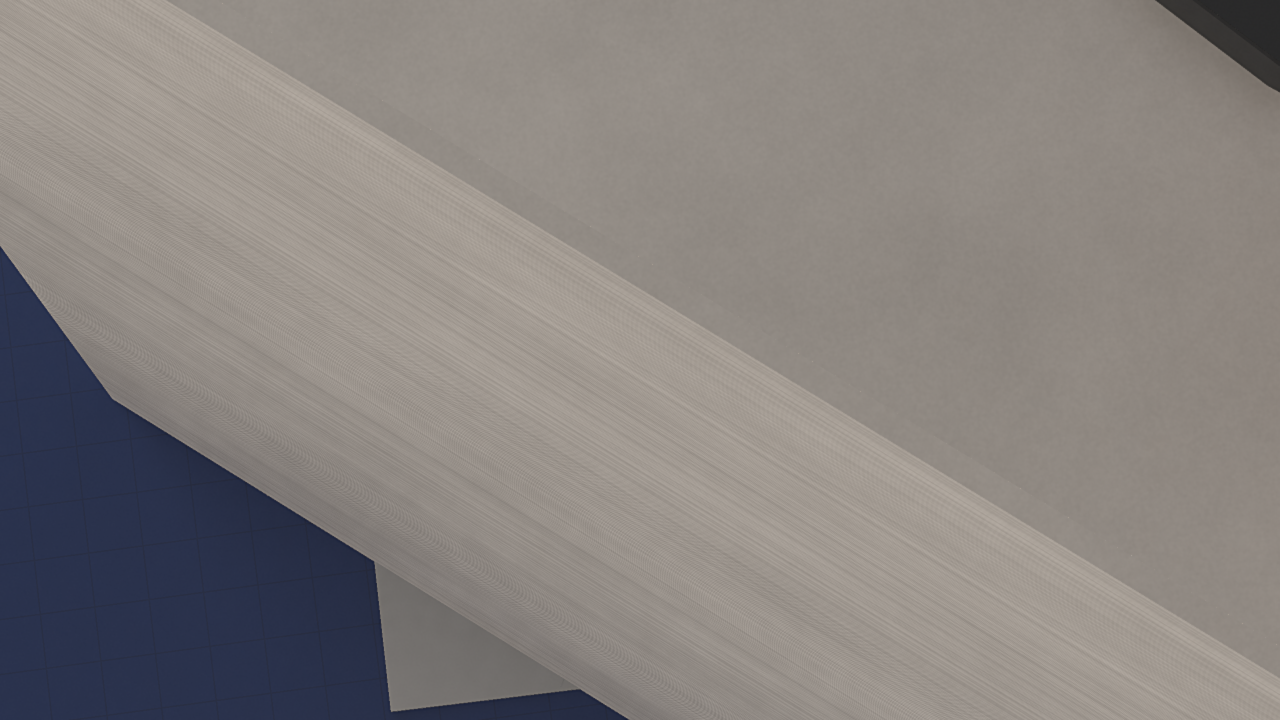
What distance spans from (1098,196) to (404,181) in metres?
0.107

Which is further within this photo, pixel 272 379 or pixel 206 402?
pixel 206 402

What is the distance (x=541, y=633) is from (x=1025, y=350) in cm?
59.4

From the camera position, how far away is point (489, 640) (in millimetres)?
1284

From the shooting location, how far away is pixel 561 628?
1141mm

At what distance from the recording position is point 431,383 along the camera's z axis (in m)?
0.834

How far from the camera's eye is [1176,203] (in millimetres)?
609

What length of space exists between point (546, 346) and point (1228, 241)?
0.142 meters

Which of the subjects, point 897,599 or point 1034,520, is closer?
point 1034,520

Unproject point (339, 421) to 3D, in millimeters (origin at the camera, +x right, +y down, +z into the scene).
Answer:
(-71, 15, 991)

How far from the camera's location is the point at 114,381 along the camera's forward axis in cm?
124.0

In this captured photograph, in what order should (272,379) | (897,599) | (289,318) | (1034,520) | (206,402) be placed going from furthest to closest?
(206,402), (272,379), (289,318), (897,599), (1034,520)

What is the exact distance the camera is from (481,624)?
1275 millimetres

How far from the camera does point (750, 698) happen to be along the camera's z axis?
1027 millimetres

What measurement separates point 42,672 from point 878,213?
28.29 inches

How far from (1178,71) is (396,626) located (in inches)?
27.56

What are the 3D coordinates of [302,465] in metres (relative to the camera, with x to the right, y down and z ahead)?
(-0.092, 0.029, 1.142)

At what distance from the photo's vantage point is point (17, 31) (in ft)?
2.380

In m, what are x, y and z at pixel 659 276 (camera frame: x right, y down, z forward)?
(0.003, -0.012, 0.608)

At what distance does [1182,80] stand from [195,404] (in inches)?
23.06

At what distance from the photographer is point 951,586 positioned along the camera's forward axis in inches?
27.21

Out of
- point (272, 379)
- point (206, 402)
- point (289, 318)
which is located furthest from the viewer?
point (206, 402)

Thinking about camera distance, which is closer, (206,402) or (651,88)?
(651,88)
